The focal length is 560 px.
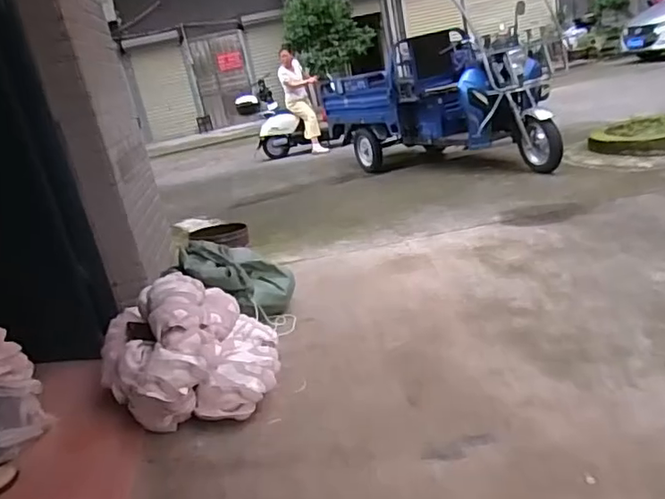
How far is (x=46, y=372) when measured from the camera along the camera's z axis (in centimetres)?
214.4

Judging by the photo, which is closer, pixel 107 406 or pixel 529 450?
pixel 529 450

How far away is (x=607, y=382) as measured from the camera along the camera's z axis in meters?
1.701

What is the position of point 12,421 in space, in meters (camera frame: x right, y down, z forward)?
(-0.970, 0.521, 1.707)

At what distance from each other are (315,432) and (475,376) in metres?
0.588

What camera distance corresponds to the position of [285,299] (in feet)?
8.047

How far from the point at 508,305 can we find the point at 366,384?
75.6cm

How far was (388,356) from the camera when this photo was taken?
206.4cm

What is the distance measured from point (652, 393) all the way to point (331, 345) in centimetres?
106.0

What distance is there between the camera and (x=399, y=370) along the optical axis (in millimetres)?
1975

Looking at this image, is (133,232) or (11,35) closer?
(11,35)

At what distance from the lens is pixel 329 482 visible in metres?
1.440

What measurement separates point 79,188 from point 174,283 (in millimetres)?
606

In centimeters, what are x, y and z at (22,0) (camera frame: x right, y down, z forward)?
(-107.1, -86.1, 195.0)

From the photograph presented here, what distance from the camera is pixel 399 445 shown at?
4.990 feet

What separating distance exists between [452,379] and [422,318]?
1.437ft

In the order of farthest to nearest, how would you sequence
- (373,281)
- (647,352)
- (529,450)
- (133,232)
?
1. (373,281)
2. (133,232)
3. (647,352)
4. (529,450)

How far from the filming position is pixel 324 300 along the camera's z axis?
263.2 centimetres

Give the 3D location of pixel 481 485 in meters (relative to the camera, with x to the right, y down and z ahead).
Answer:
(0.353, 0.558, 1.337)

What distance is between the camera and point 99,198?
85.05 inches

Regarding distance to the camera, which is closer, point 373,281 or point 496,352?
point 496,352

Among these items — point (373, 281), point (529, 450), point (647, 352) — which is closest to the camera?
point (529, 450)

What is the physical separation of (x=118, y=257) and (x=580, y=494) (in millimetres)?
1772
